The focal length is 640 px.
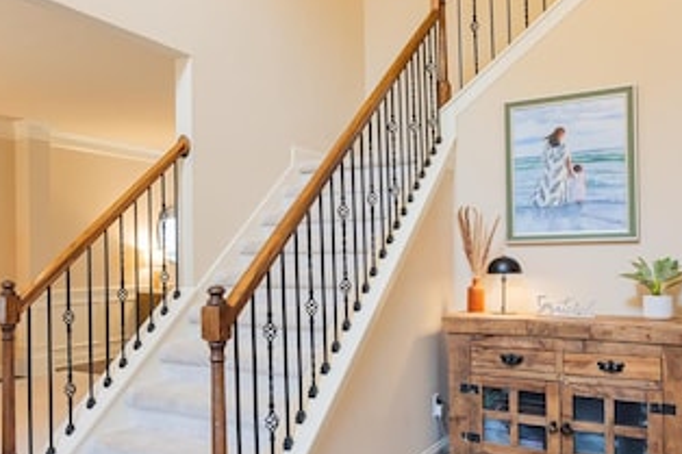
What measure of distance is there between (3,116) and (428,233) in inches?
209

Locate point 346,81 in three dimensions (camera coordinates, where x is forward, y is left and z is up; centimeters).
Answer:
(576, -3, 128)

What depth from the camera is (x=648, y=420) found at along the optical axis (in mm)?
3204

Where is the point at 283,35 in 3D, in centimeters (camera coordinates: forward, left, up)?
(492, 45, 145)

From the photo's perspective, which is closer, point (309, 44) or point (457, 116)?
point (457, 116)

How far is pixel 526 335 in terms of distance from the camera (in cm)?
347

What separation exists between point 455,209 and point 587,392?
4.45 feet

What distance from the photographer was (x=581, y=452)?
3.36 metres

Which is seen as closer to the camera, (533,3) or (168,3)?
(168,3)

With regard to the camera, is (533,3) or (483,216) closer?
(483,216)

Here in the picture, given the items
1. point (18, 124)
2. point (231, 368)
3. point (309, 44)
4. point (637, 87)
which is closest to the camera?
point (231, 368)

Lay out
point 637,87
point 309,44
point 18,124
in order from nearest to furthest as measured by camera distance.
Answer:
1. point 637,87
2. point 309,44
3. point 18,124

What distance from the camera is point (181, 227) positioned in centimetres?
388

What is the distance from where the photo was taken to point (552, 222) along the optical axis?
392 cm

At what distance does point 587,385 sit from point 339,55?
3.52 meters

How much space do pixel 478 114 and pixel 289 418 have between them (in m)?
2.41

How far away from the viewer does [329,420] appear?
105 inches

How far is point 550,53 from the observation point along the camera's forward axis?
399 centimetres

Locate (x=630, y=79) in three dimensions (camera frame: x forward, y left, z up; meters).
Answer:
(3.77, -1.59, 0.82)

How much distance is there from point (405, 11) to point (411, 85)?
2.06 metres

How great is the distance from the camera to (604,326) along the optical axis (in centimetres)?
327

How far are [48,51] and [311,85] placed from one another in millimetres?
2007

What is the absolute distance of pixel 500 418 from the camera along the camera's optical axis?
3522mm
